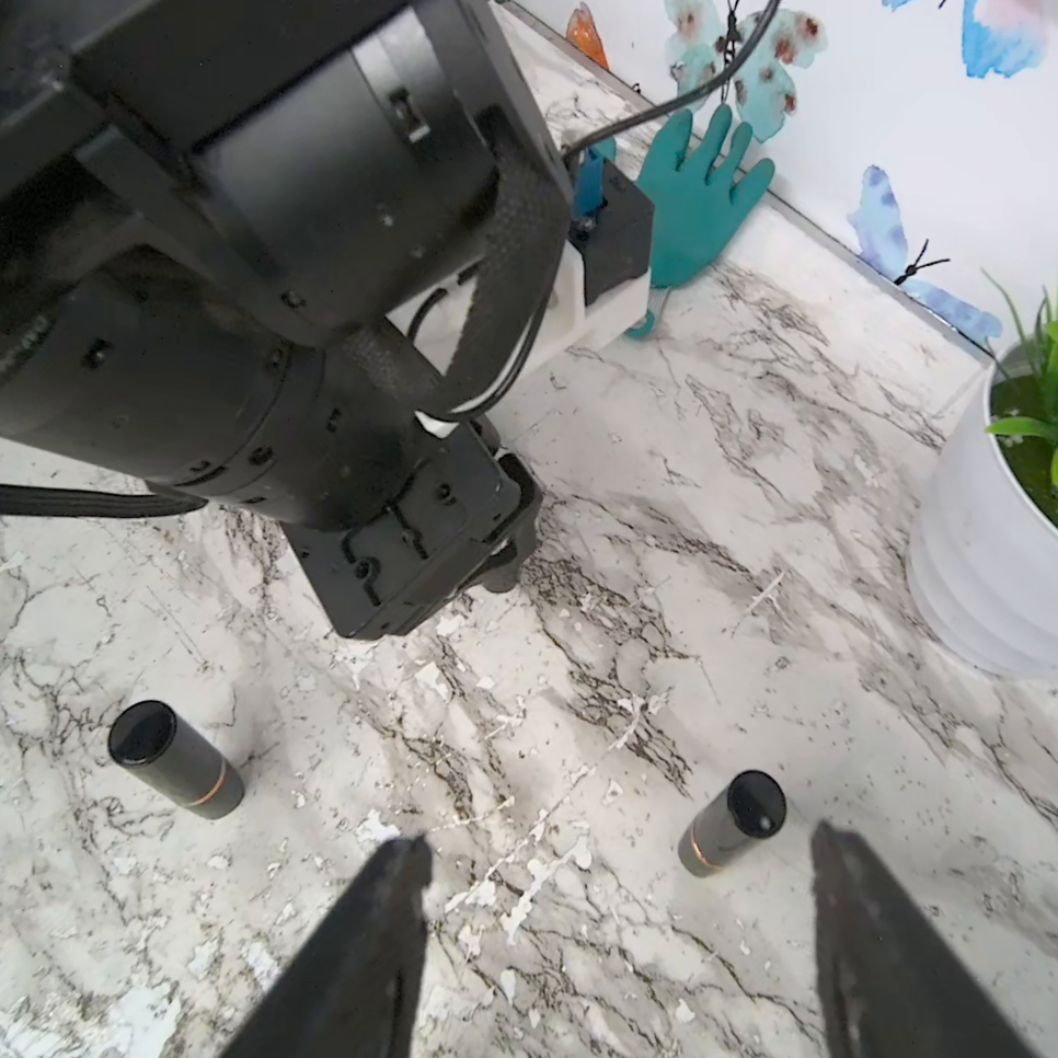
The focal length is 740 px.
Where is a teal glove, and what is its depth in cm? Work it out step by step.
Pixel: (700, 200)
Edge pixels: (644, 164), (737, 231)
Apparent size = sqrt((737 - 644)^2 + (231 - 164)^2) = 115 px
Physical size ≈ 8.3 cm
Distance = focal length * physical size / apparent size = 740 * 8.3 / 115 = 53.4 cm
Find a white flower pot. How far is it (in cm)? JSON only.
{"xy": [1022, 601], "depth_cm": 29.5}
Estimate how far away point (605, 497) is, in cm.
38.7
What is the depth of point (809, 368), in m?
0.46
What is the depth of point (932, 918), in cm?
29.7
